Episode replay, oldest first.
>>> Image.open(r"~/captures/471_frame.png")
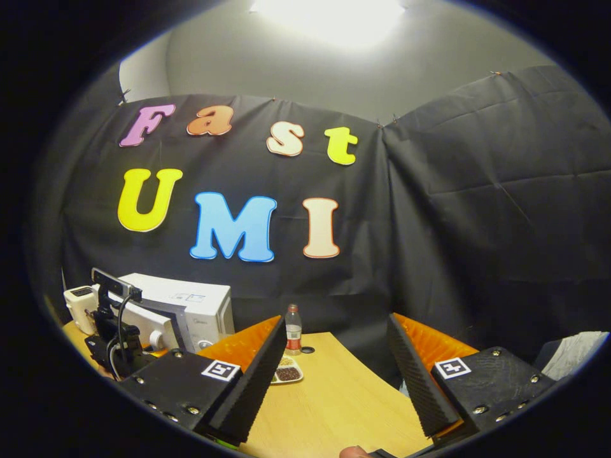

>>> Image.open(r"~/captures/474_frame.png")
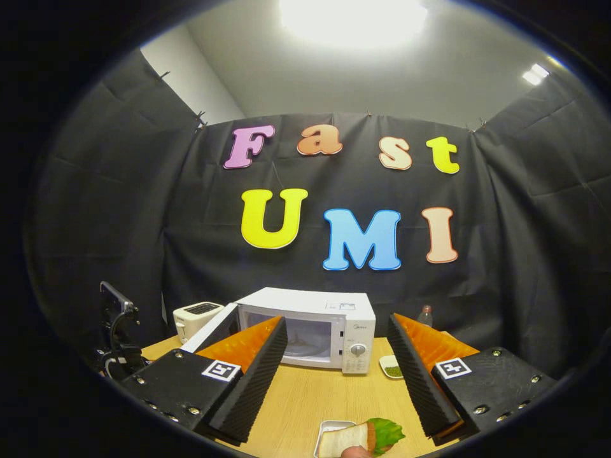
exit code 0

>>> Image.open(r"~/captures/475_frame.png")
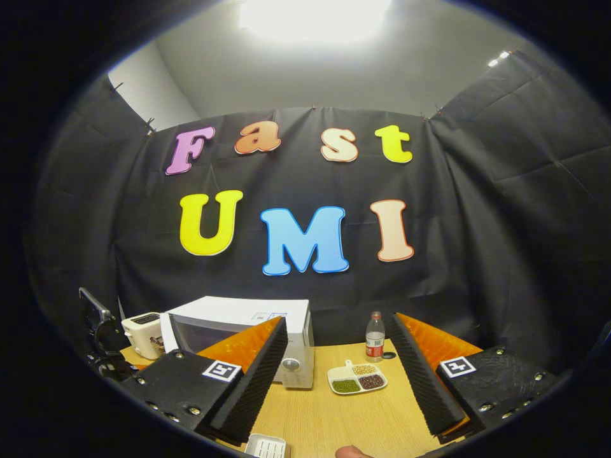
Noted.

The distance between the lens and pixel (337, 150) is 889mm.
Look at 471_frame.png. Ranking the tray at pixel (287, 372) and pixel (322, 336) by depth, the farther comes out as pixel (322, 336).
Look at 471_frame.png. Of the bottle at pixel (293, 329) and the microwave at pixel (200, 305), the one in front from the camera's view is the microwave.
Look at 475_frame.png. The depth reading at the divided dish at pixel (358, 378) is 397mm.
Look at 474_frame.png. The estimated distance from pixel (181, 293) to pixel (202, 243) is 352mm.
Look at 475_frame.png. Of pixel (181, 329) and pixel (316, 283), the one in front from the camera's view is pixel (181, 329).
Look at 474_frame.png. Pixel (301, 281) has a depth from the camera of 844mm.
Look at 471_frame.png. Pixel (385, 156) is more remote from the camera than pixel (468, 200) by 449mm.
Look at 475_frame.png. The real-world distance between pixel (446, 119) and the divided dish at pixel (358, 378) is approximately 1337mm.
